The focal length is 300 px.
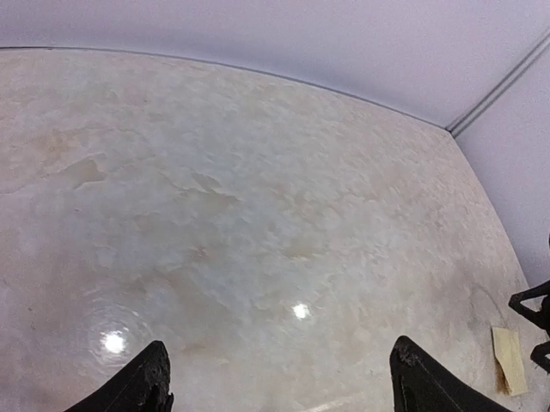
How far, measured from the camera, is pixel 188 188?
0.857 ft

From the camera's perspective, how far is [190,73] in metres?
0.348

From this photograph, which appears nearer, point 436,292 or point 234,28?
point 436,292

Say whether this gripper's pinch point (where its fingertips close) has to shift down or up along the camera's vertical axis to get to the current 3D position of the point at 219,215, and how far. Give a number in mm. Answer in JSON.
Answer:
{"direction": "up", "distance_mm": 43}

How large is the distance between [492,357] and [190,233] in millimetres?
445

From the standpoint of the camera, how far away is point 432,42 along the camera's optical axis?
1.473 feet

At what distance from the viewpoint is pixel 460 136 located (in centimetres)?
74.9

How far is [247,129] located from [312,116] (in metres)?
0.120

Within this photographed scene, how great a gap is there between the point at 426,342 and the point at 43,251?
0.375m

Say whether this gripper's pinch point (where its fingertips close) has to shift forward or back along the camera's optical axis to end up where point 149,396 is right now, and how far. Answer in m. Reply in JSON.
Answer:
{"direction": "back", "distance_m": 0.017}

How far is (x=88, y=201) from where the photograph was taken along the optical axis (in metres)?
0.211

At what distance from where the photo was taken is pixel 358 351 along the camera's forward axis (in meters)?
0.248

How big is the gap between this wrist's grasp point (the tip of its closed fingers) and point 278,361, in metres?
0.137

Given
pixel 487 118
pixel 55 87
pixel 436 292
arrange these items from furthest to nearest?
pixel 487 118, pixel 436 292, pixel 55 87

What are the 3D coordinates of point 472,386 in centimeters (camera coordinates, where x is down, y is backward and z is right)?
(22.9, -28.2, 25.0)

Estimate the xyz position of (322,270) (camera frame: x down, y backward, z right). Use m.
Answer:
(0.060, -0.279, 0.044)

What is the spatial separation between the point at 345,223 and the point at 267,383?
0.617 ft

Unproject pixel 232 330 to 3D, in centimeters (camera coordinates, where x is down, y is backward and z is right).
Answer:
(9.3, -21.2, -3.2)

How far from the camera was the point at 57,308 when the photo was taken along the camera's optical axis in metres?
0.161

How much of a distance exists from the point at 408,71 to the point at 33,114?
595mm

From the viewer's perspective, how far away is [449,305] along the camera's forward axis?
0.337 meters

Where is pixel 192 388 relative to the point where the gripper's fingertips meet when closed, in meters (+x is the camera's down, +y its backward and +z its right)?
(0.073, -0.082, -0.058)

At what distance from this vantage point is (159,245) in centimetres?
22.2

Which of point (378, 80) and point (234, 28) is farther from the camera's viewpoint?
point (378, 80)

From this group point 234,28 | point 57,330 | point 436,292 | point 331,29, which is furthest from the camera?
point 331,29

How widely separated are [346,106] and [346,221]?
242 mm
